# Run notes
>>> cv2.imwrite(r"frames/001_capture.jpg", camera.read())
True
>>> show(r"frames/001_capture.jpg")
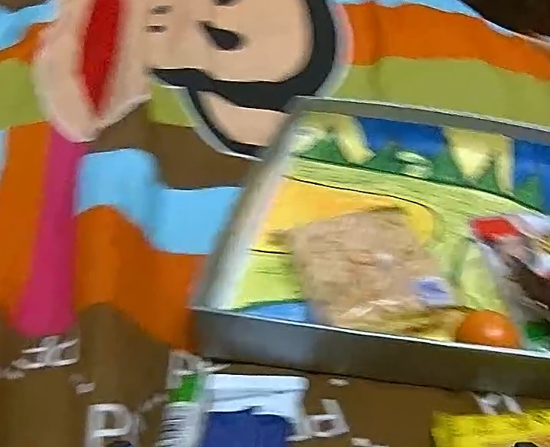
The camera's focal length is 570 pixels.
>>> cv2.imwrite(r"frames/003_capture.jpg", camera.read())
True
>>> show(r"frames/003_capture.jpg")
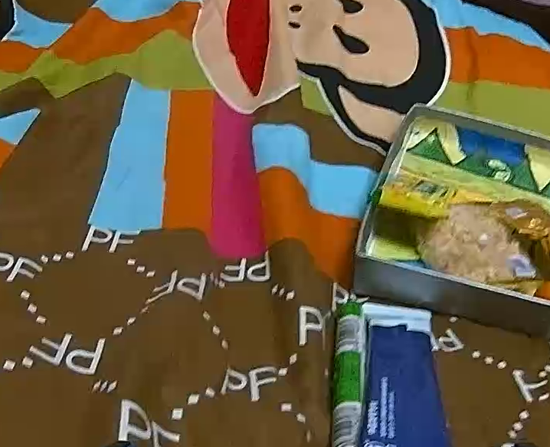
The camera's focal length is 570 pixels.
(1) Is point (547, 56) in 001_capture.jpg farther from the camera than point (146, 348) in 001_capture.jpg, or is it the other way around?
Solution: point (547, 56) in 001_capture.jpg
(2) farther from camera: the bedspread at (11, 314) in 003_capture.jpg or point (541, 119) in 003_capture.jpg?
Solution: point (541, 119) in 003_capture.jpg
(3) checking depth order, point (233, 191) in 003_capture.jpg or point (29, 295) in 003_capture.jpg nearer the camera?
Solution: point (29, 295) in 003_capture.jpg
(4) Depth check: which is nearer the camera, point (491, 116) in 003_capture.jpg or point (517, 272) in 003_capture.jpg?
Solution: point (517, 272) in 003_capture.jpg
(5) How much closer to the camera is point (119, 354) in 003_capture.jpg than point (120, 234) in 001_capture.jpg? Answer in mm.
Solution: 59
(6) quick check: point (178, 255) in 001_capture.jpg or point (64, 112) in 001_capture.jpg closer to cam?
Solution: point (178, 255) in 001_capture.jpg
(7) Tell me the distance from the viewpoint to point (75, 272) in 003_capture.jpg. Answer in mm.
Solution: 304
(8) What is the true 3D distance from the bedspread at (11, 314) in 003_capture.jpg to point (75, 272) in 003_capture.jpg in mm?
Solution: 59
